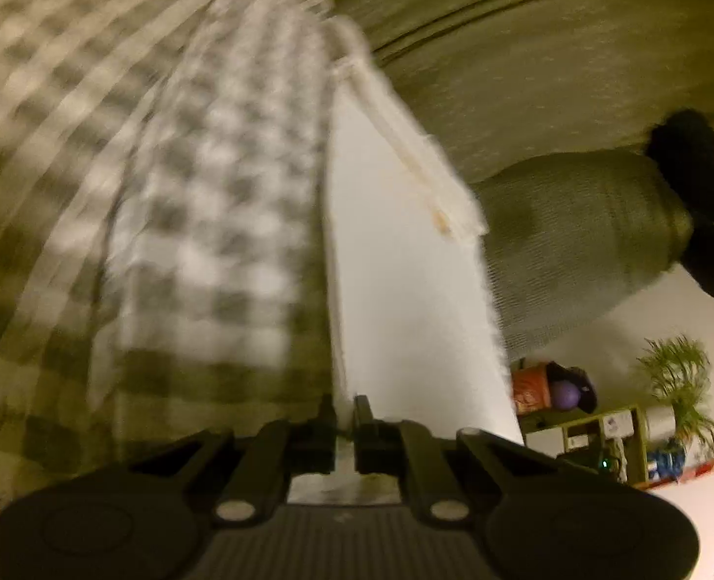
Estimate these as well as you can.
Prompt: The spot at pixel (273, 455) is how far from the camera?
Response: Approximately 8cm.

Prompt: Does the spot at pixel (89, 293) appear deeper in the image than the spot at pixel (322, 151)? True or false?
Response: False.

Prompt: Let me know the depth of the spot at pixel (285, 177).
Response: Approximately 19cm.

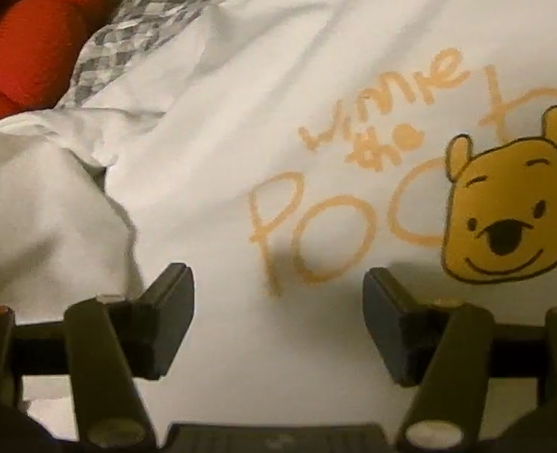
Prompt: The spot at pixel (483, 215) is how far from the camera?
Response: Approximately 16cm.

Prompt: Does the spot at pixel (390, 394) appear deeper in the image than the spot at pixel (330, 285)? True or false?
Response: False.

Prompt: Let me know the depth of the spot at pixel (220, 32).
Response: Approximately 30cm.

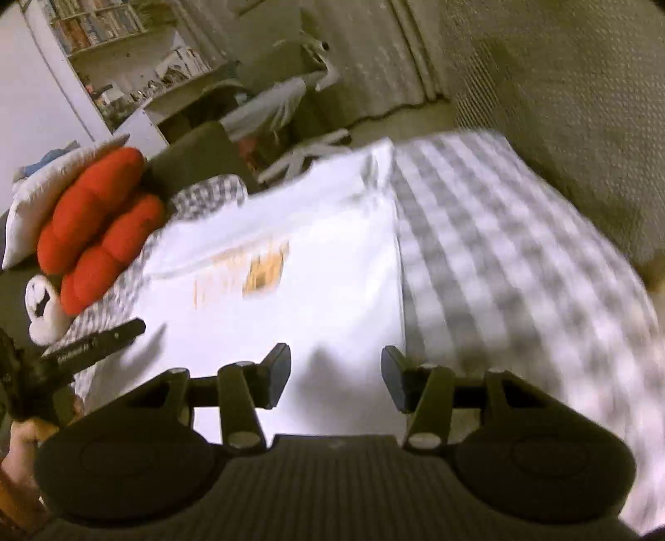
Prompt: The spot at pixel (84, 151) is how far from the camera?
Response: Approximately 50cm.

Prompt: Does the spot at pixel (284, 291) appear deeper in the image than the spot at pixel (299, 375)? True or false?
Response: True.

Prompt: Let me know the depth of the spot at pixel (220, 244).
Response: Approximately 34cm.

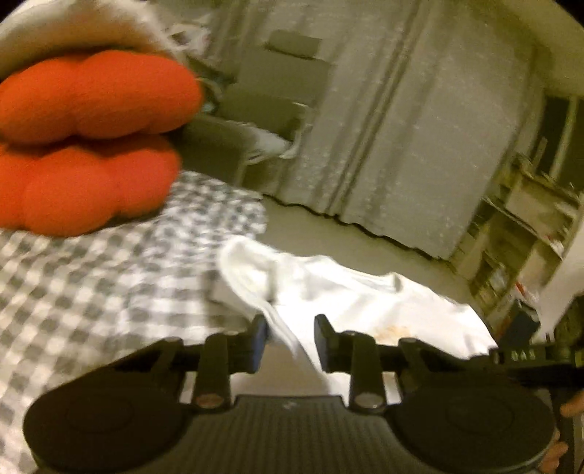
Prompt: The spot at pixel (490, 166) is how far from the camera?
Response: Approximately 168cm.

Prompt: Does the spot at pixel (215, 127) appear deeper in the image than the spot at pixel (369, 124)? True or false?
Response: False.

Prompt: Let me know the depth of the spot at pixel (457, 109).
Response: Approximately 147cm.

